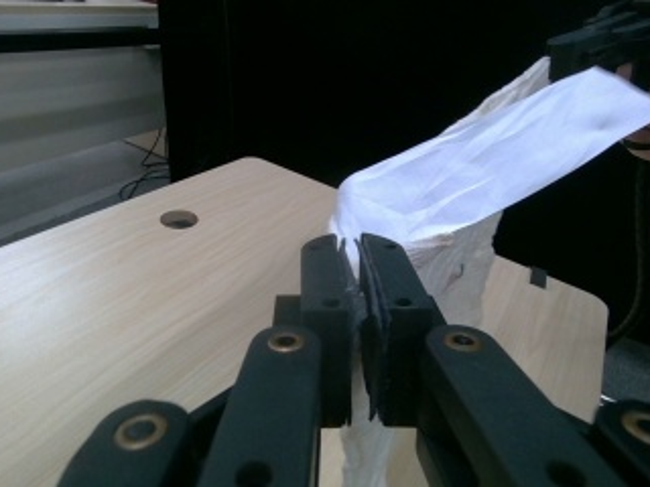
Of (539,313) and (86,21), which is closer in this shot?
(539,313)

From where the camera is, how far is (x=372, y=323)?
0.085 meters

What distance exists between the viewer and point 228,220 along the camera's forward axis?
60.2cm

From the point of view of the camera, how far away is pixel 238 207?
24.98 inches

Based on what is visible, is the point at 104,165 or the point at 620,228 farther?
the point at 104,165

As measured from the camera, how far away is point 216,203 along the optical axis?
0.632 metres

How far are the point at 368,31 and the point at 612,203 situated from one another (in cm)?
78.2

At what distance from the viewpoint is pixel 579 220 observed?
120.5 centimetres

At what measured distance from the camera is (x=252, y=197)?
66.5 cm

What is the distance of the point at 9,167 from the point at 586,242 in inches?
73.75

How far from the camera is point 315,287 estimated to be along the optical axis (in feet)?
0.279

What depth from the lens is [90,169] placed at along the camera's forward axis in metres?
1.892

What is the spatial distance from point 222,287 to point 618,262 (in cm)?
115.8

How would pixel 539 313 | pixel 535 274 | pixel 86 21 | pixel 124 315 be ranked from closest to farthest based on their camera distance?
pixel 124 315, pixel 539 313, pixel 535 274, pixel 86 21

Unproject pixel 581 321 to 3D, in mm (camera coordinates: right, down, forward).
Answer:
(309, 94, 541)

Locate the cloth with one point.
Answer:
[476, 173]

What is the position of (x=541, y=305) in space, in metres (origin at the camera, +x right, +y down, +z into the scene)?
(0.266, 0.077, 0.553)

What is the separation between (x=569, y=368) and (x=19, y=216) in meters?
1.795
